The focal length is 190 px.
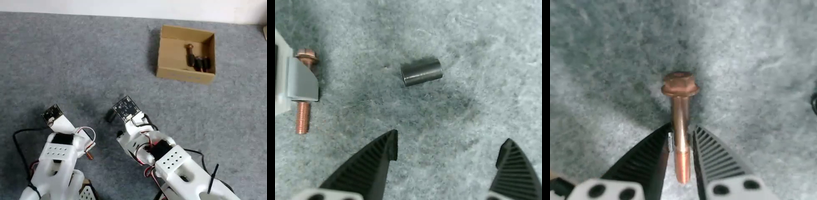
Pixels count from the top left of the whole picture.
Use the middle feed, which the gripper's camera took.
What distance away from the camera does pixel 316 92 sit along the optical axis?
156 millimetres

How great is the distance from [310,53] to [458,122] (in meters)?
0.143

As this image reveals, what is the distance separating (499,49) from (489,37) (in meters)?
0.015

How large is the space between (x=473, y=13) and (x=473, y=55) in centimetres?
4.4

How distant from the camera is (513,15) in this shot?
184mm

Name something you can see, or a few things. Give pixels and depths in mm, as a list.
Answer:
- dark metal sleeve (421,71): 162 mm

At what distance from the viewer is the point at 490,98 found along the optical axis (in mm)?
166

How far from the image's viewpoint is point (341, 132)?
163 millimetres

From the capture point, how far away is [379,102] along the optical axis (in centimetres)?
16.8

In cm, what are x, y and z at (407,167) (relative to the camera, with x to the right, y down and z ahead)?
(-0.1, 5.5, 15.5)

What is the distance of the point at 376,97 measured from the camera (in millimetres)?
169

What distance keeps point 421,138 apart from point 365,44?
10.0cm

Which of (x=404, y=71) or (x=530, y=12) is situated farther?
(x=530, y=12)

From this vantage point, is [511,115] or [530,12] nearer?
[511,115]

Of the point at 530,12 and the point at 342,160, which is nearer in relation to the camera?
the point at 342,160

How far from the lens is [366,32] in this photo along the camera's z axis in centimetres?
18.3

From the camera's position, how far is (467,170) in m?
0.154

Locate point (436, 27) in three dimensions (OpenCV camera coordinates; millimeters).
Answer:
(27, -69, 182)
